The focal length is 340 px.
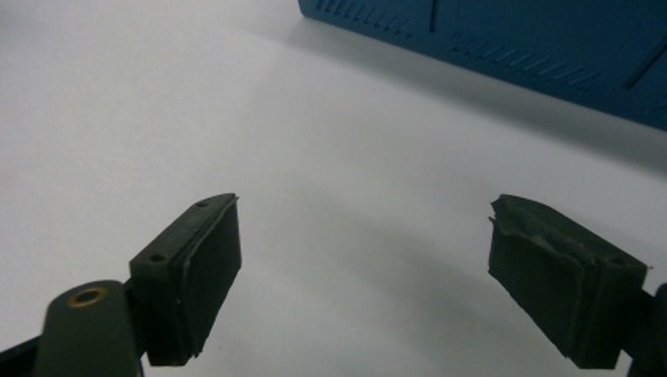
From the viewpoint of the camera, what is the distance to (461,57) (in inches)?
6.52

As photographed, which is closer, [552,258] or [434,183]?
[552,258]

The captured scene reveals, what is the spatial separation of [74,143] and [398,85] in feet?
0.606

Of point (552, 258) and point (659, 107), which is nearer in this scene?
point (552, 258)

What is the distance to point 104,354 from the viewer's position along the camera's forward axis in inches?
1.98

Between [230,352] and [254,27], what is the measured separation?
18.2cm

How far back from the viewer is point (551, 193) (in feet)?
0.458

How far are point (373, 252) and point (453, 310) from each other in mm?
37

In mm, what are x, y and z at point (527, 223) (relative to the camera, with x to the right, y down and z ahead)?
(45, 8, 79)

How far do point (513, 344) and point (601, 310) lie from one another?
0.225 ft

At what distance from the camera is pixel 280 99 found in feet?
0.598

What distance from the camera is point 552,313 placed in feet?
0.232

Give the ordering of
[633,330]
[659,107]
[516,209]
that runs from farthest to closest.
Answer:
[659,107] → [516,209] → [633,330]

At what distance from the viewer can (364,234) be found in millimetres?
145

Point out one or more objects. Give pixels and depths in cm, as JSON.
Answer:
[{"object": "blue file rack", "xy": [504, 47], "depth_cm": 14.9}]

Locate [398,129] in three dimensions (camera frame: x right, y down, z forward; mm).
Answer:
(31, -28, 163)

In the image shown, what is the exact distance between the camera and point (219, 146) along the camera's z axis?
0.577 feet

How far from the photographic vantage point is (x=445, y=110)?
16.3 centimetres
